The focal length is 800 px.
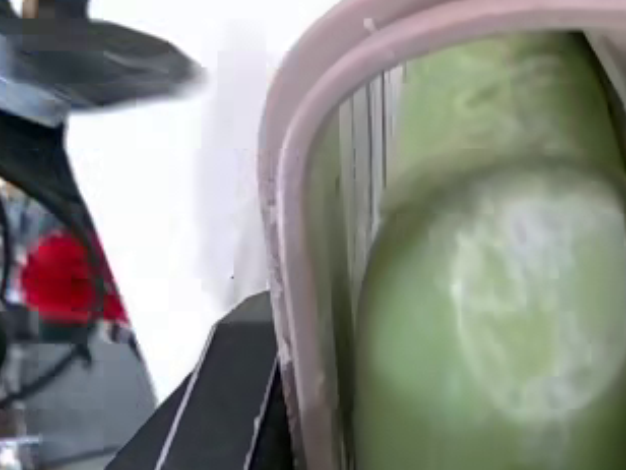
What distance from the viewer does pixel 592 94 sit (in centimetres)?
6.0

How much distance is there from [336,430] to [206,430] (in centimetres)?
1.1

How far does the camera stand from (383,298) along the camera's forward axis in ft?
0.193

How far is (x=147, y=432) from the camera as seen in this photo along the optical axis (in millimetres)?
69

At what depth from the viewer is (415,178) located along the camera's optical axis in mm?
61

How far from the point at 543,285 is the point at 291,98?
2.3cm

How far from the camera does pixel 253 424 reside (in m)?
0.065

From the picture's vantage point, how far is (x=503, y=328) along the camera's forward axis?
5.4cm

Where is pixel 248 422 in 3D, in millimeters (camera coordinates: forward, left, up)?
(65, 5, -15)

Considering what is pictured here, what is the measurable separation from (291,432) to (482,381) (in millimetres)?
19

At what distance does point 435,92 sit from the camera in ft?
0.216

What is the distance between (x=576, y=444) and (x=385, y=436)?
1.4cm

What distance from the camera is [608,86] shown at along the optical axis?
0.194ft

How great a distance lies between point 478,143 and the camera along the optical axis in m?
0.059

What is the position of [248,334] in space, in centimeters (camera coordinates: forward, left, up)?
(7.4, 0.6, -0.9)

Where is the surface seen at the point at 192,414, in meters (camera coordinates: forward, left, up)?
(0.069, 0.010, -0.015)
